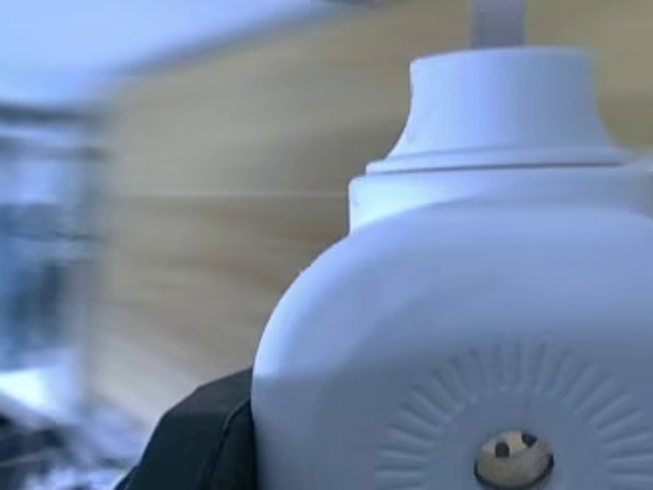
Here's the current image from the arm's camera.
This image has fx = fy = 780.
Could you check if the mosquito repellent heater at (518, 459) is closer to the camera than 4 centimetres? nope
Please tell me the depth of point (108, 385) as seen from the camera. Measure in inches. around 31.4 inches
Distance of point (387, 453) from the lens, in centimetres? around 7.7 centimetres
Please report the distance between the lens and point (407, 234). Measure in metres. around 0.078 metres
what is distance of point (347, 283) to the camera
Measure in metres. around 0.078 metres
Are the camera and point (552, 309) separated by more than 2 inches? yep
